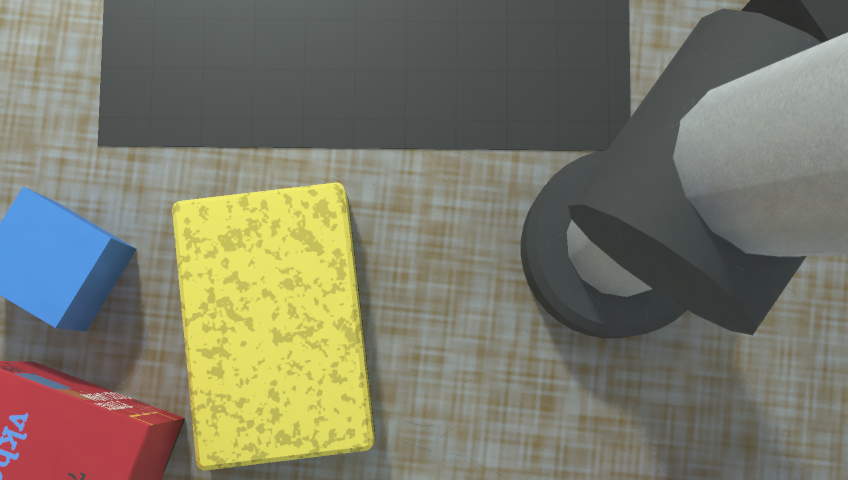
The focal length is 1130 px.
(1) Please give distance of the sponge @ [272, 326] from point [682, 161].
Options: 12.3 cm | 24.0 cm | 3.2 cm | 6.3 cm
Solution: 24.0 cm
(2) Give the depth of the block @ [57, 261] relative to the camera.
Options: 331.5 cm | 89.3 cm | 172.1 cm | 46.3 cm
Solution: 46.3 cm
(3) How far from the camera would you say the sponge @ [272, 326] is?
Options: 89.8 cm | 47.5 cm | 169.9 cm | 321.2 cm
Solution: 47.5 cm
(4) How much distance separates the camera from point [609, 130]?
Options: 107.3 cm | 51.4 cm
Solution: 51.4 cm
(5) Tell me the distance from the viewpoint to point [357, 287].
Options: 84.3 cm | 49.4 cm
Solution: 49.4 cm
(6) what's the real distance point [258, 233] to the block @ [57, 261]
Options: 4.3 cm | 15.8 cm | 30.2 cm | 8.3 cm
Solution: 8.3 cm
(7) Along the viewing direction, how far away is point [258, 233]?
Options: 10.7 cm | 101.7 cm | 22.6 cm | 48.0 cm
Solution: 48.0 cm
